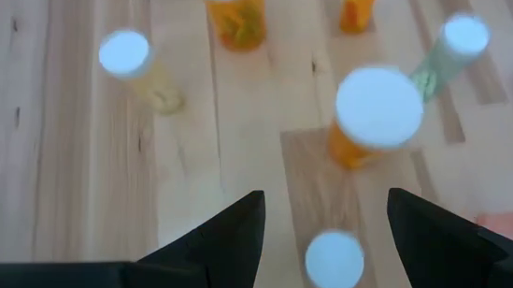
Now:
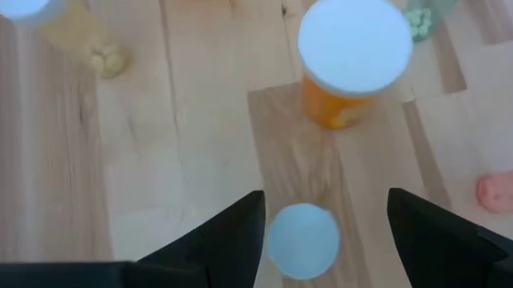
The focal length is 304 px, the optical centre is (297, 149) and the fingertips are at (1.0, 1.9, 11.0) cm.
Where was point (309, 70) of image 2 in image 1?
[341, 123]
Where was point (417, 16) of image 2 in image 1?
[424, 78]
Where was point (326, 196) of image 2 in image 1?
[345, 226]
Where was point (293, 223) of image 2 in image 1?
[324, 249]
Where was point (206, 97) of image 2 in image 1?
[246, 135]
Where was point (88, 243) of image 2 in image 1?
[140, 249]
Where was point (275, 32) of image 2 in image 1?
[305, 85]
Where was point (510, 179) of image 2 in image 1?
[501, 219]
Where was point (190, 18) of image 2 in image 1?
[235, 69]
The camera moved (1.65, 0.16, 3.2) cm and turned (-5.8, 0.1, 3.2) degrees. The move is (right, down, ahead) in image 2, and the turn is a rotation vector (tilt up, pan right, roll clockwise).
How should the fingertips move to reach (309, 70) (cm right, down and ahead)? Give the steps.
Same point in image 1: (341, 123)
Lens distortion: small
With the camera's turn undone = (341, 123) rotated by (5.8, -0.1, -3.2) degrees = (339, 89)
Disparity in x = 339 - 309 = 30 px
Pixels from centre = 339 - 297 = 42 px
Depth = (focal length * move right - pixels from centre * move ahead) / disparity = (304 * 1.65 - 42 * 3.2) / 30 = (501.6 - 134.4) / 30 = 367.2 / 30 = 12.2 cm
Right of the camera = (x - centre x) * depth / focal length = (309 - 297) * 12.2 / 304 = 0.5 cm
Down from the camera = (y - centre y) * depth / focal length = (70 - 149) * 12.2 / 304 = -3.2 cm
Offset = (right, down, depth) - fingertips = (0.5, -3.2, 12.2) - (1.0, 1.9, 11.0) = (-0.5, -5.1, 1.2) cm
Would closing now pinch that exact spot? no
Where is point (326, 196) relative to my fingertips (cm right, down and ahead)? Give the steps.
Same point in image 1: (345, 226)
Lens distortion: small
With the camera's turn undone = (345, 226) rotated by (5.8, -0.1, -3.2) degrees = (347, 191)
Disparity in x = 347 - 326 = 21 px
Pixels from centre = 347 - 297 = 50 px
Depth = (focal length * move right - pixels from centre * move ahead) / disparity = (304 * 1.65 - 50 * 3.2) / 21 = (501.6 - 160) / 21 = 341.6 / 21 = 16.3 cm
Right of the camera = (x - centre x) * depth / focal length = (326 - 297) * 16.3 / 304 = 1.6 cm
Down from the camera = (y - centre y) * depth / focal length = (196 - 149) * 16.3 / 304 = 2.5 cm
Offset = (right, down, depth) - fingertips = (1.6, 2.5, 16.3) - (1.0, 1.9, 11.0) = (0.6, 0.6, 5.3) cm
Would closing now pinch that exact spot? no
